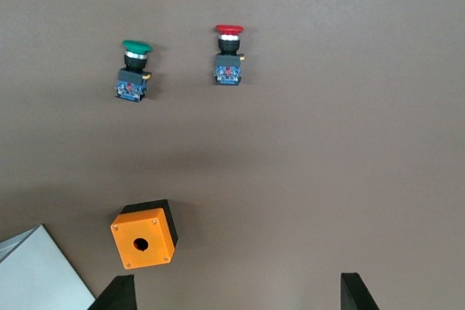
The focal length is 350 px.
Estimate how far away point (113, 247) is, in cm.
59.0
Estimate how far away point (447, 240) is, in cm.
60.5
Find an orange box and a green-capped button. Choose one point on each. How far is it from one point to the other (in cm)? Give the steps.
Orange box: at (144, 232), depth ≈ 51.3 cm
Green-capped button: at (136, 47), depth ≈ 46.1 cm
Offset in the image plane ≈ 25.8 cm
Depth offset = 51.3 - 46.1 = 5.2 cm
Total distance = √(offset in the image plane² + depth offset²) = √(25.8² + 5.2²) = 26.3 cm
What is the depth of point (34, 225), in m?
0.573
